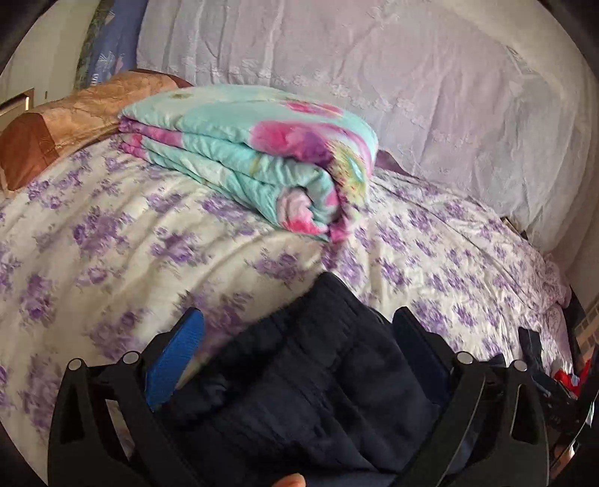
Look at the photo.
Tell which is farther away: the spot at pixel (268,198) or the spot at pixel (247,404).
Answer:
spot at pixel (268,198)
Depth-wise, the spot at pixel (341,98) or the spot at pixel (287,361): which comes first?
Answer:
spot at pixel (287,361)
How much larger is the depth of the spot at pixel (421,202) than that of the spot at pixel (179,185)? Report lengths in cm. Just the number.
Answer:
23
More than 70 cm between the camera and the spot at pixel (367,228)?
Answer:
no
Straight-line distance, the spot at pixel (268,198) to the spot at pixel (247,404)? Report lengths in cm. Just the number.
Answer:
21
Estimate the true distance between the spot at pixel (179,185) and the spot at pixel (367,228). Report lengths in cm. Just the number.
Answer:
29
